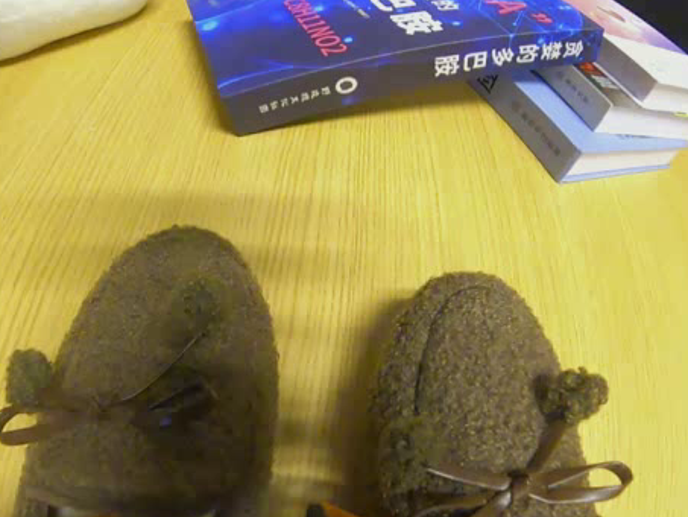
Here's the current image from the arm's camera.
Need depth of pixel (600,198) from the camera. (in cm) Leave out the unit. 31.6
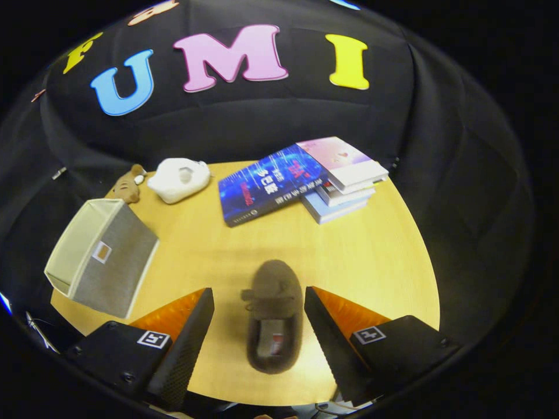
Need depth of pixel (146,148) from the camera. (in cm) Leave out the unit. 65.7
